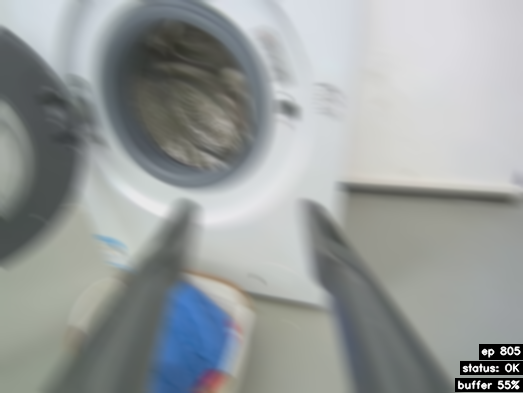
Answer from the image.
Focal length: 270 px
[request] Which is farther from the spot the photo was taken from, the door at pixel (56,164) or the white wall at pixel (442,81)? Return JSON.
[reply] {"answer": "white wall"}
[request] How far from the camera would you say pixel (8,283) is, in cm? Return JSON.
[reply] {"answer_cm": 75.3}
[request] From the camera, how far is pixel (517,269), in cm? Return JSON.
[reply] {"answer_cm": 74.5}
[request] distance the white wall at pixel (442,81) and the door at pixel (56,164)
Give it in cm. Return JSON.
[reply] {"answer_cm": 107.2}
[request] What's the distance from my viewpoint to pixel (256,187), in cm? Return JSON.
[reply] {"answer_cm": 52.5}
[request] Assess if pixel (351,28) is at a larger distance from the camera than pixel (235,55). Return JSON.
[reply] {"answer": false}
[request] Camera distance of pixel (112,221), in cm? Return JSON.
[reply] {"answer_cm": 64.9}
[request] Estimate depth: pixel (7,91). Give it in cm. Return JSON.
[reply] {"answer_cm": 39.9}
